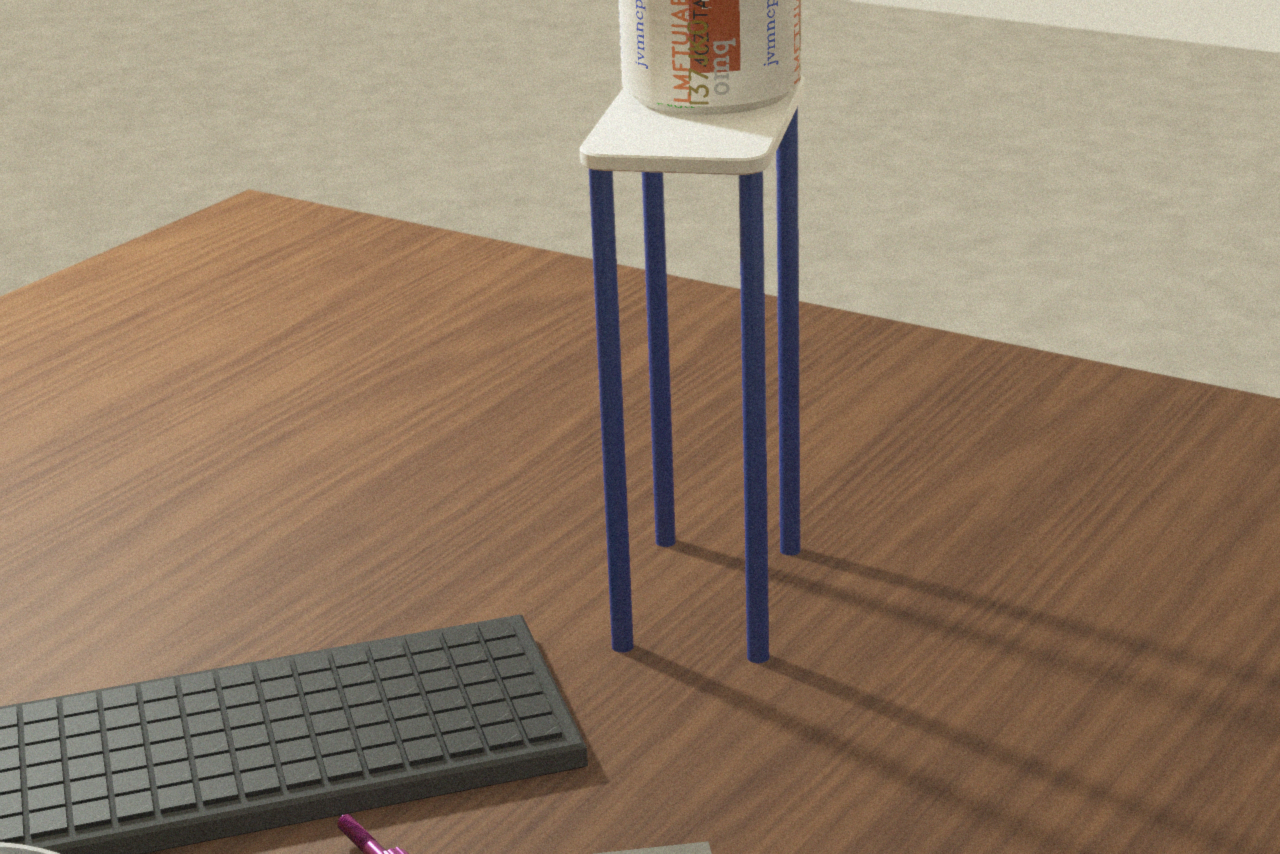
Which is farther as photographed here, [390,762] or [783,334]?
[783,334]

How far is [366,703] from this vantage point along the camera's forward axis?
1046 millimetres

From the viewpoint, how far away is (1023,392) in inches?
54.36

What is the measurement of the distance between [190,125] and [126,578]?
3712mm

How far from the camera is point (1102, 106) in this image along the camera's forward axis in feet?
15.254

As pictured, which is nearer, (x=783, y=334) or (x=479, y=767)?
(x=479, y=767)

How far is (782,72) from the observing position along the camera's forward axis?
1036 millimetres

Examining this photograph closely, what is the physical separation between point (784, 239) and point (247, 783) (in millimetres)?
387

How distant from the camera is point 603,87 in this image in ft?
16.129

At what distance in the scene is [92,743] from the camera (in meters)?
1.022

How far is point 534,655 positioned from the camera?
3.559 ft

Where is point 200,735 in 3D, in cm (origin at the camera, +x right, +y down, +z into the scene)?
(-20.9, 14.7, 102.7)

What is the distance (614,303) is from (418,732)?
0.224 m

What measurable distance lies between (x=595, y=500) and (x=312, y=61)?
162.08 inches

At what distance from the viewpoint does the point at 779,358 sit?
1150 mm

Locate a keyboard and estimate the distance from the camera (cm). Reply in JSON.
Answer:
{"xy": [282, 741], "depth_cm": 101.9}

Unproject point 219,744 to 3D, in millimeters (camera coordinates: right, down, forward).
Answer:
(-198, 150, 1017)

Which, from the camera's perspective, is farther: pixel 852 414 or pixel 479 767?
pixel 852 414
